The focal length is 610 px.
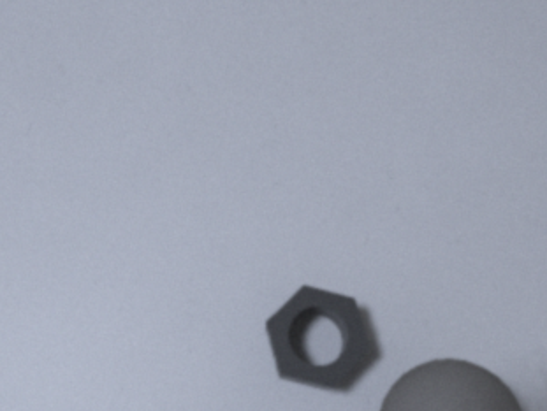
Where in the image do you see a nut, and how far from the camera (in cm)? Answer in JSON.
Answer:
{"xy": [338, 317], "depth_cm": 25.3}

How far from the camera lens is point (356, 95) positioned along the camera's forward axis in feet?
1.01

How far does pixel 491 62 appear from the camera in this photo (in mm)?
318

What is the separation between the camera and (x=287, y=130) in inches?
11.89

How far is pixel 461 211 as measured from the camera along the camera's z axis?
289 millimetres

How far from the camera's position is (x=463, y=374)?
0.21 meters

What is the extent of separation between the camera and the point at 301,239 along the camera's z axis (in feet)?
0.93
